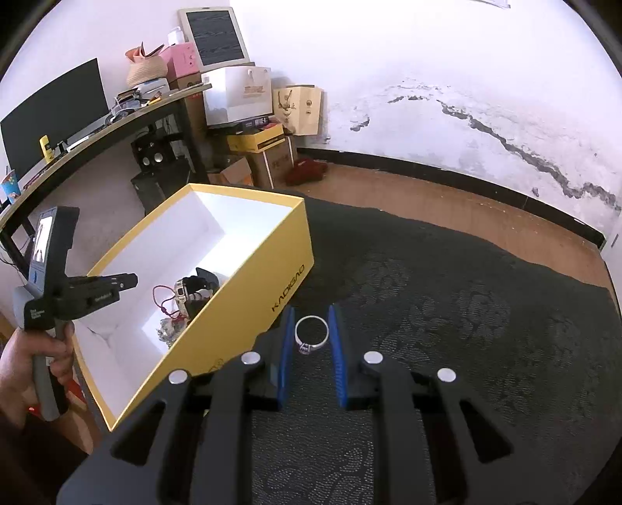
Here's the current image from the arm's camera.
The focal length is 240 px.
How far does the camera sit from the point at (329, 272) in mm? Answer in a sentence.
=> The image puts the point at (329, 272) at a depth of 330mm.
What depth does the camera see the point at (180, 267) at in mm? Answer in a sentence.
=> The camera sees the point at (180, 267) at a depth of 371mm.
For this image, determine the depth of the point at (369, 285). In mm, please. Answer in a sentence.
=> In this image, the depth of the point at (369, 285) is roughly 305mm.
